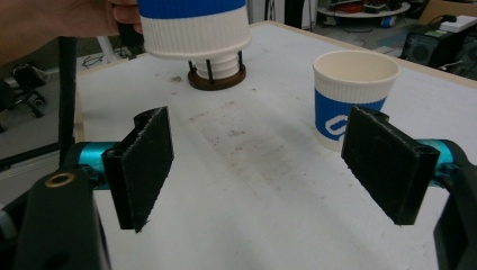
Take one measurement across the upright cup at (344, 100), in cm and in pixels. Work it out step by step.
Actual span ~ 6.6 cm
Opposite edges: (314, 101), (384, 99)
Span in the image = sqrt((384 - 314)**2 + (101 - 99)**2) = 70 px
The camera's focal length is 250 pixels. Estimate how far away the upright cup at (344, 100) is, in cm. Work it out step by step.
Distance from the camera = focal length * actual span / span in the image = 250 * 6.6 / 70 = 23.6 cm
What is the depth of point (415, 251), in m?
0.186
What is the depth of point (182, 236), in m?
0.214
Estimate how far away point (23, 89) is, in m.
1.858
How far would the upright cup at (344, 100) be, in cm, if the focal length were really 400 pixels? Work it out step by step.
Distance from the camera = focal length * actual span / span in the image = 400 * 6.6 / 70 = 37.7 cm
